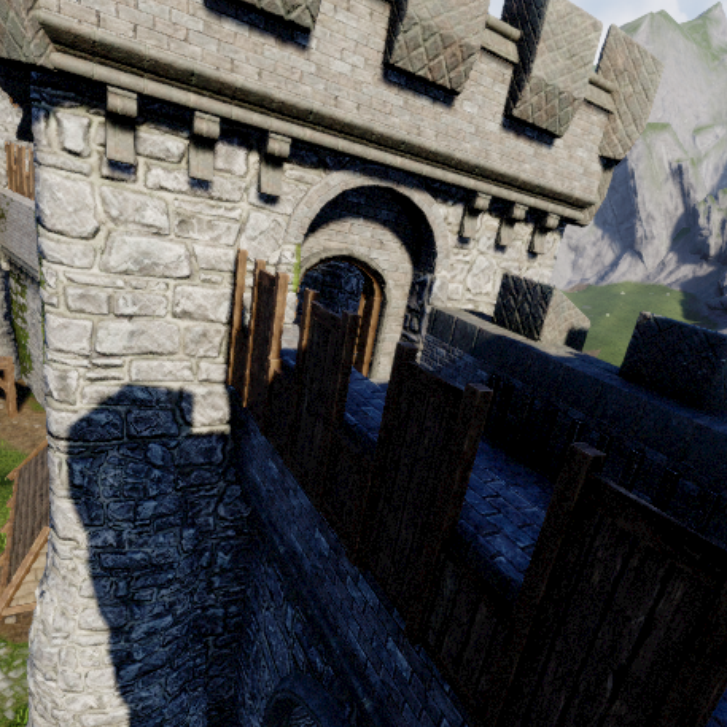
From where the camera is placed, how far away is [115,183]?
7638 mm

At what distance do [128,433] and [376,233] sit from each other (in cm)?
576

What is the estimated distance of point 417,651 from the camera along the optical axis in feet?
14.2

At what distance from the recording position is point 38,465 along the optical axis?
1405 centimetres

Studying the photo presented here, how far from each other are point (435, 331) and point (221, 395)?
4.23 metres

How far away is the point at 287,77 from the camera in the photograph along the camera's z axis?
7688 mm

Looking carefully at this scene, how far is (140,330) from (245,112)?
3.53m

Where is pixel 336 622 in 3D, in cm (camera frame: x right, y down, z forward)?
(-30, 306, 577)

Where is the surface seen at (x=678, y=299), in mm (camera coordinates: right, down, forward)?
(49276, -9742, 75637)

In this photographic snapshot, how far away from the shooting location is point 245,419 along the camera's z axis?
8.96 m

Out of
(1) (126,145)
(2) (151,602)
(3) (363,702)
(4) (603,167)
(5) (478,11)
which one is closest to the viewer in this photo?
(3) (363,702)

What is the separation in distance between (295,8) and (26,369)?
2893 centimetres

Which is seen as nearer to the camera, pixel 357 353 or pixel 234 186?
pixel 234 186

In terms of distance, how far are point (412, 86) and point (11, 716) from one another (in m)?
16.7

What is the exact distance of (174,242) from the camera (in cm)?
817

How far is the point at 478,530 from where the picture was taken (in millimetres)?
3846

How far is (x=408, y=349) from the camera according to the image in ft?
13.5

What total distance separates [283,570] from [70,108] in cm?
683

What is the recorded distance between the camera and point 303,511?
6699 millimetres

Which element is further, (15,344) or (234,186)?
(15,344)

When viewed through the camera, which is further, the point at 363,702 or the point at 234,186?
the point at 234,186

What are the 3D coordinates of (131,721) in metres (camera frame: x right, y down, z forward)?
(-4.47, 7.00, 9.82)

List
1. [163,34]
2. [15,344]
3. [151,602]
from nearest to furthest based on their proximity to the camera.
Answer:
[163,34], [151,602], [15,344]
